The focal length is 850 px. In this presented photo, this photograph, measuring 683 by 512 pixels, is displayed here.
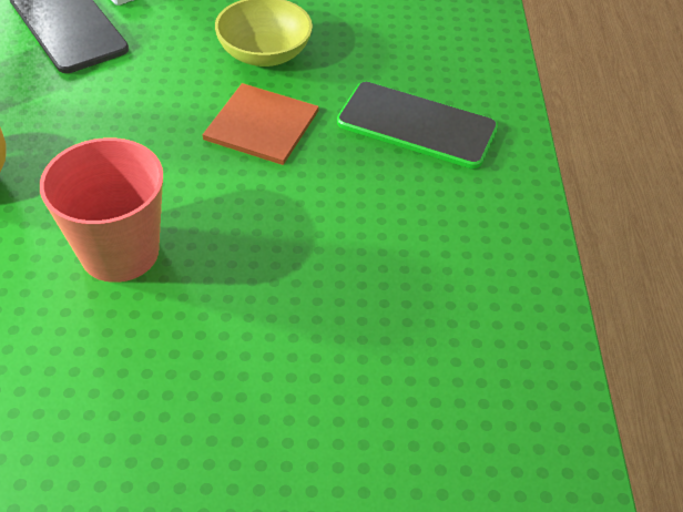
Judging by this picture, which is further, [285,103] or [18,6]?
[18,6]

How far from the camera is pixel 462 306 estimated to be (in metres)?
0.675

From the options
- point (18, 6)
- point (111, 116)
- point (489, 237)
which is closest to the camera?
point (489, 237)

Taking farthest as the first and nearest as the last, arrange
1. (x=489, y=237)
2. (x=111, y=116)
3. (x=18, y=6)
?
(x=18, y=6), (x=111, y=116), (x=489, y=237)

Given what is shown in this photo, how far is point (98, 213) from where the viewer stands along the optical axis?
696 mm

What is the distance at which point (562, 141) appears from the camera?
179.7 cm

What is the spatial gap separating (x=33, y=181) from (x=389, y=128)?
32.3 centimetres

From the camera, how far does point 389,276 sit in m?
0.691

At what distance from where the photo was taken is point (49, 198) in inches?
24.76

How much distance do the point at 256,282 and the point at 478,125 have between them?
271 millimetres

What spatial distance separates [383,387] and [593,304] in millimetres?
993

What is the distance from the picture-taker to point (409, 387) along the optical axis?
626 mm

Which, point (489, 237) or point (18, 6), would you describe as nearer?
point (489, 237)

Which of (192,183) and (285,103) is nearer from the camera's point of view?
(192,183)

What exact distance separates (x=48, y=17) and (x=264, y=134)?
287mm

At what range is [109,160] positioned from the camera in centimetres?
66.9

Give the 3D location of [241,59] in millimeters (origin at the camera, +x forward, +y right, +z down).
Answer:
(832, -98, -193)

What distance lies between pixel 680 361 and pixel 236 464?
1087mm

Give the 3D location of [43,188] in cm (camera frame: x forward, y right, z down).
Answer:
(62.2, -21.8, -4.9)

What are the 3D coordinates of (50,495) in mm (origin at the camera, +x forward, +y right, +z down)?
(561, -192, 158)

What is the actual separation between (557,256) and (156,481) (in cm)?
36.8

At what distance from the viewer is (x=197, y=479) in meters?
0.573

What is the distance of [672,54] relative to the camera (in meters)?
2.007
